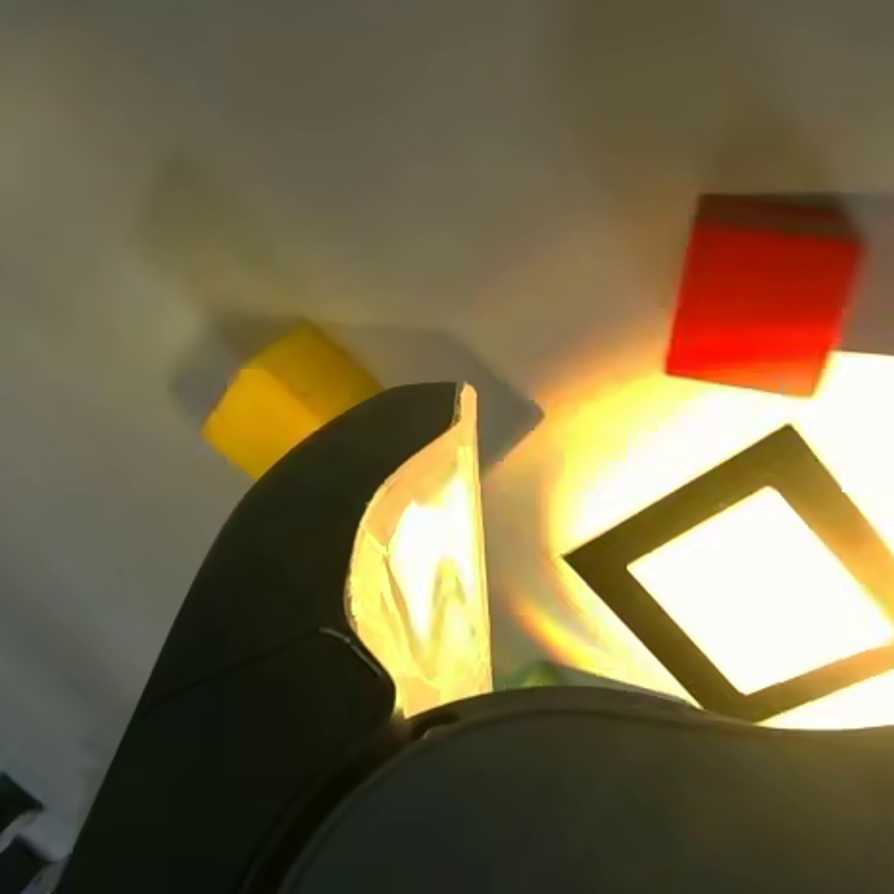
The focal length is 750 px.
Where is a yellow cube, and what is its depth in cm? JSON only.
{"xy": [304, 379], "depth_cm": 25.3}
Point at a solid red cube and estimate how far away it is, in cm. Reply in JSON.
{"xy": [769, 270], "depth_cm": 19.3}
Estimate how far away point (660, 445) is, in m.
0.253
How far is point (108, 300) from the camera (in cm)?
29.5
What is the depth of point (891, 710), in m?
0.274
